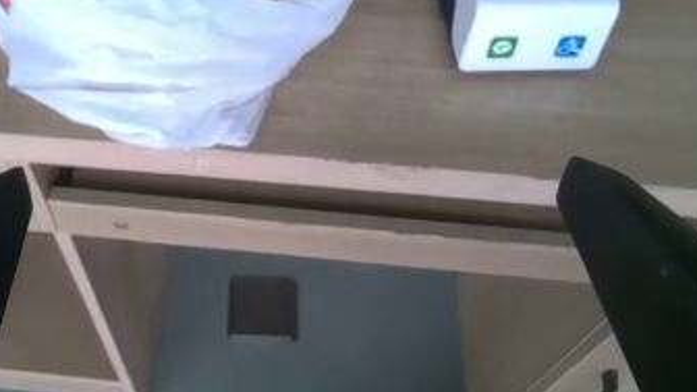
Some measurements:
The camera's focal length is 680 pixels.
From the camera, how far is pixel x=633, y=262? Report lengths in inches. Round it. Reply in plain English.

From the viewpoint of this photo, pixel x=633, y=262 is 4 inches away.

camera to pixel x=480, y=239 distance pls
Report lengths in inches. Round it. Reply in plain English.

In camera coordinates, pixel x=480, y=239 has a depth of 21 inches.

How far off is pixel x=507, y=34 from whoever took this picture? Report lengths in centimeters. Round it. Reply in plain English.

The depth of pixel x=507, y=34 is 46 centimeters.

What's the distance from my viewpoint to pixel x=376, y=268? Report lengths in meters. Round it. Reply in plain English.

The range from the camera to pixel x=376, y=268 is 1.20 meters.

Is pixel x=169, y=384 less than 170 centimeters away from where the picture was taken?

Yes.

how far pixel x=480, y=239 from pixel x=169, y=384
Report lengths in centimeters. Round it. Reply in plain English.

The Euclidean distance from pixel x=480, y=239 to pixel x=169, y=384 measures 68 centimeters.

